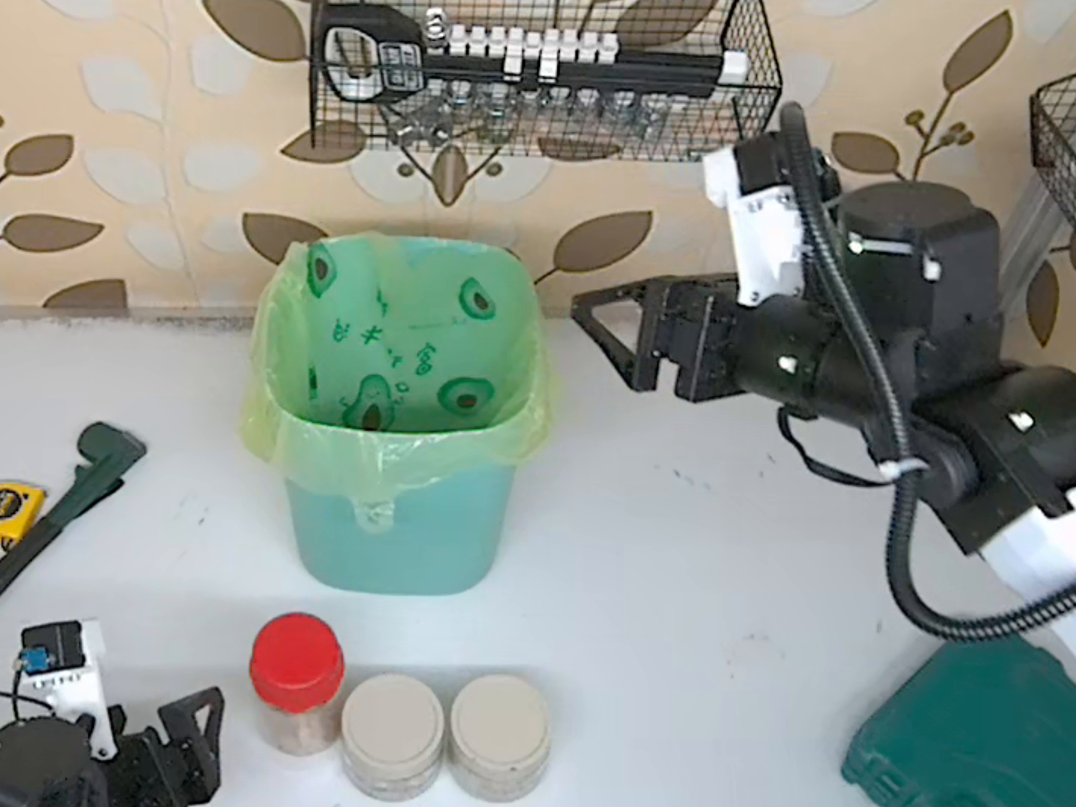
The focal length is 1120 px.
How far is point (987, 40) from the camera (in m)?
1.00
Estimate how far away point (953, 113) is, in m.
1.06
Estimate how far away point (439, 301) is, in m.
0.95
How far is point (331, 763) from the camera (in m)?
0.91
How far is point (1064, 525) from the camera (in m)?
0.47
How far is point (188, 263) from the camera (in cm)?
121.8
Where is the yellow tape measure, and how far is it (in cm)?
(5, 510), 104.1 cm
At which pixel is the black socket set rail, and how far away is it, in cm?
(364, 50), 86.3 cm
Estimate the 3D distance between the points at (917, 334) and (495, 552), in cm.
54.7
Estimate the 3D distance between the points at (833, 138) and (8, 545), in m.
0.88
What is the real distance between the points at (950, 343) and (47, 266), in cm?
94.8
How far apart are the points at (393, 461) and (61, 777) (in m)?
0.31
